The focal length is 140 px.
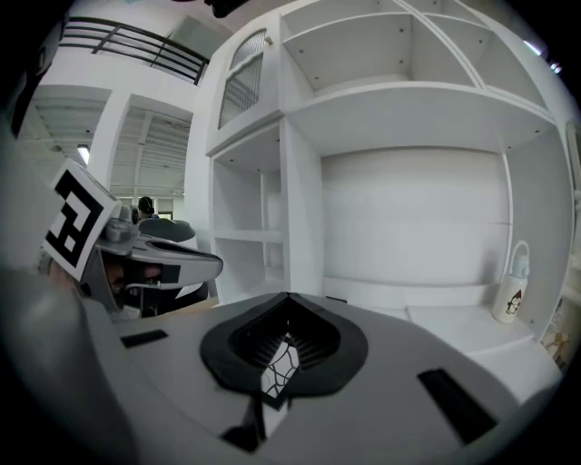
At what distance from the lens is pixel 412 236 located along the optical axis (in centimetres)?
32.9

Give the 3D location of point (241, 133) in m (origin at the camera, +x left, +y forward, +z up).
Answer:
(0.118, 0.280, 0.231)

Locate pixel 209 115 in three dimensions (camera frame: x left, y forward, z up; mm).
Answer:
(707, 890, 989)

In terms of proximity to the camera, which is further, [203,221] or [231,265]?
[203,221]

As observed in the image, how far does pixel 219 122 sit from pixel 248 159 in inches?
6.01

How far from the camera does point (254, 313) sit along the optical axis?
0.223ft

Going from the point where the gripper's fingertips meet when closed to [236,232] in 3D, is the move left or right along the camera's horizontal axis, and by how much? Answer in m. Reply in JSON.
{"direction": "left", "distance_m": 0.130}

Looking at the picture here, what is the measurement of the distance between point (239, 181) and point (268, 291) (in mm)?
423

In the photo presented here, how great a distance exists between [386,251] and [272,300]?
0.419 m

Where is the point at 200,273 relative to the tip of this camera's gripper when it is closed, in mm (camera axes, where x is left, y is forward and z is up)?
(84, 15, 7)

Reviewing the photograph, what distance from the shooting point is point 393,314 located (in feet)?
1.015

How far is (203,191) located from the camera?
93.7 cm

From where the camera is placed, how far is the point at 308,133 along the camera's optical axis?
0.297 metres

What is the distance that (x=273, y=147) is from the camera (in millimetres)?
335

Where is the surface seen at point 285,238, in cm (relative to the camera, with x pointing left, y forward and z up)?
(0.9, 25.3, -1.8)

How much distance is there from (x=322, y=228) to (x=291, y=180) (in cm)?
22.3

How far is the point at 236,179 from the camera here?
0.447 meters

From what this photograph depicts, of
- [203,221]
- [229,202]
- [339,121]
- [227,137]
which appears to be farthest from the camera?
[203,221]

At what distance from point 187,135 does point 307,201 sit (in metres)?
2.793

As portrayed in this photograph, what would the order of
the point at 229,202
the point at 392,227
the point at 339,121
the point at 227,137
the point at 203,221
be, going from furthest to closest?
the point at 203,221
the point at 229,202
the point at 392,227
the point at 227,137
the point at 339,121

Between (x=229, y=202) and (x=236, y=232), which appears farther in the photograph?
(x=229, y=202)

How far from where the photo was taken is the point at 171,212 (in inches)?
189.88

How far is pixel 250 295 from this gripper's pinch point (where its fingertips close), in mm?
426

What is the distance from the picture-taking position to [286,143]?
0.239 m

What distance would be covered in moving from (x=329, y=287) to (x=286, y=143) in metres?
0.450

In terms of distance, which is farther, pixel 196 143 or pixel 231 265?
pixel 196 143

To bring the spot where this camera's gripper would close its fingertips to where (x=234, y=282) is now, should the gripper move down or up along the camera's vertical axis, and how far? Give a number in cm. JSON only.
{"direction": "down", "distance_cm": 13.7}
